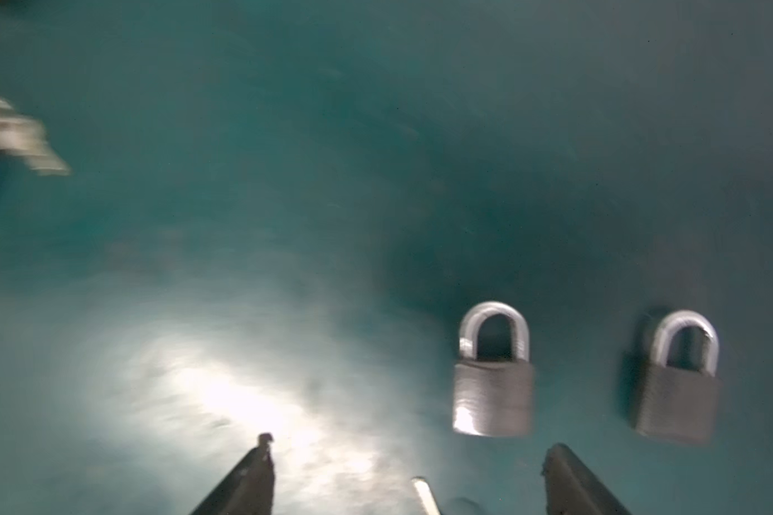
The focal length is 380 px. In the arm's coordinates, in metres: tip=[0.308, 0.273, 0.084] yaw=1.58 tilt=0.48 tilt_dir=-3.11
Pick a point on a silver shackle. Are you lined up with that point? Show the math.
Silver shackle: at (681, 319)
Going straight down, the gripper lands at: (407, 377)
Offset right in the image ≈ 0.116 m
Offset up in the image ≈ 0.024 m
Image right, in the arm's axes = (cos(yaw), sin(yaw)) = (cos(1.58), sin(1.58)) = (-0.009, 1.000)
Image up, in the arm's axes = (-sin(yaw), cos(yaw)) = (-1.000, -0.009)
Move = offset right × image right + offset up × image up = 0.116 × (-0.009, 1.000) + 0.024 × (-1.000, -0.009) = (-0.025, 0.116) m
New position = tip + move = (0.308, 0.273) + (-0.025, 0.116) = (0.283, 0.389) m
Length of the move = √((-0.025)² + 0.116²) = 0.119 m
Lined up (within 0.02 m)? 0.119 ≥ 0.02, so no
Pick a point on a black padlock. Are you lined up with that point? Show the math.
Black padlock: at (677, 398)
Going straight down, the gripper lands at: (407, 377)
Offset right in the image ≈ 0.112 m
Offset up in the image ≈ -0.006 m
Image right, in the arm's axes = (cos(yaw), sin(yaw)) = (cos(1.58), sin(1.58)) = (-0.009, 1.000)
Image up, in the arm's axes = (-sin(yaw), cos(yaw)) = (-1.000, -0.009)
Move = offset right × image right + offset up × image up = 0.112 × (-0.009, 1.000) + (-0.006) × (-1.000, -0.009) = (0.005, 0.112) m
New position = tip + move = (0.308, 0.273) + (0.005, 0.112) = (0.313, 0.385) m
Length of the move = √(0.005² + 0.112²) = 0.112 m
Lined up (within 0.02 m)? 0.112 ≥ 0.02, so no
